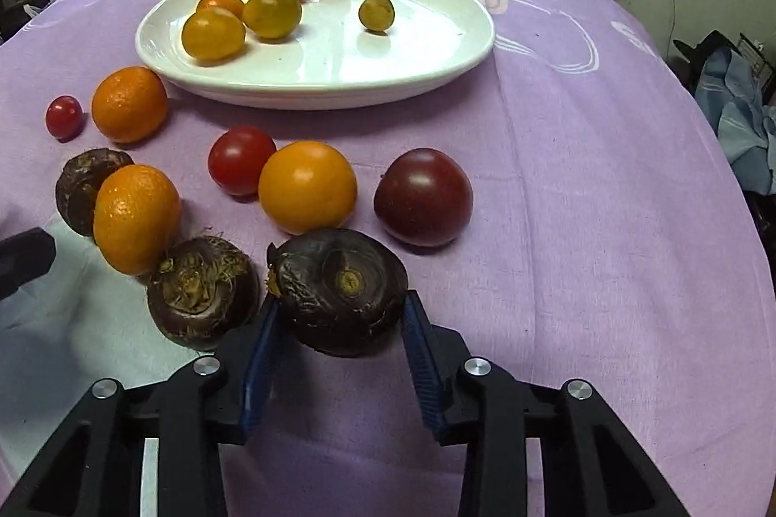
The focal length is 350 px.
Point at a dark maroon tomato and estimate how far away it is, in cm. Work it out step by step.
Pixel: (422, 199)
Edges: (390, 165), (459, 234)
Size in pixels = sqrt((459 - 390)^2 + (234 - 165)^2) = 98 px
Physical size: about 3.7 cm
Distance from the camera = focal length * physical size / size in pixels = 350 * 3.7 / 98 = 13.2 cm
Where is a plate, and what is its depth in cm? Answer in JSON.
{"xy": [330, 64], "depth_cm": 20.8}
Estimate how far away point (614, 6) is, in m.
0.343
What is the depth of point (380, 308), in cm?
10.8
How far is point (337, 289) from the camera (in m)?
0.108
